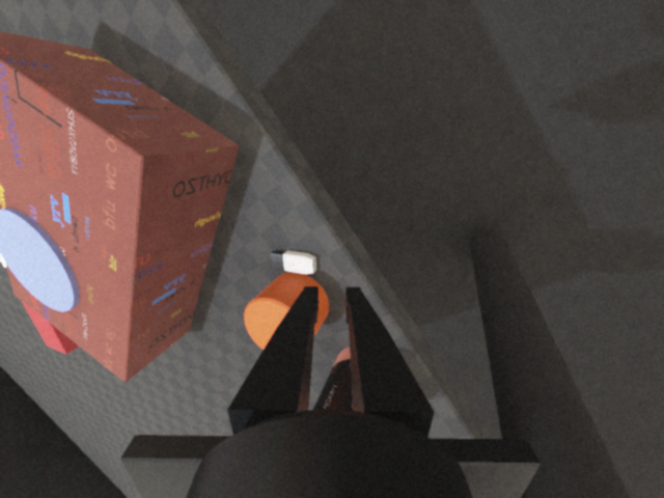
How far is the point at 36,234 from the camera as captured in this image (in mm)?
189

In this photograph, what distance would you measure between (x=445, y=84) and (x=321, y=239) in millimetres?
675

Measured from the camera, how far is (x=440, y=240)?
32.34 inches

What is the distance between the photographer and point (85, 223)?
0.557 ft

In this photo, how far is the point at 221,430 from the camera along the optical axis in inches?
14.78

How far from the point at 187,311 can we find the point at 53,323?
0.113 metres

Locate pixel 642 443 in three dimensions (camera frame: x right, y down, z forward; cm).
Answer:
(94.9, 59.4, 84.3)

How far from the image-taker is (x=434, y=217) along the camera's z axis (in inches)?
31.58

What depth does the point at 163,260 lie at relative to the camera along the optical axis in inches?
7.54

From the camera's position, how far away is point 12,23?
0.222m

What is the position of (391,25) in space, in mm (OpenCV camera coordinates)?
(143, -536, 662)

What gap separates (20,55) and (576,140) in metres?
0.875

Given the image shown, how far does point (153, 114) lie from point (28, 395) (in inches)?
36.86

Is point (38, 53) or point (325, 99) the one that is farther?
point (325, 99)

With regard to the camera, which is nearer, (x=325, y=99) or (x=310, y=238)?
(x=310, y=238)

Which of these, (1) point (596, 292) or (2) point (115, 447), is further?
(1) point (596, 292)

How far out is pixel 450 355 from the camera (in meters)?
0.967

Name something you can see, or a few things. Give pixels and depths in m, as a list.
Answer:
- plug [294,261]: 0.204 m
- coaster [37,260]: 0.204 m
- box [110,195]: 0.150 m
- cylinder [277,305]: 0.182 m
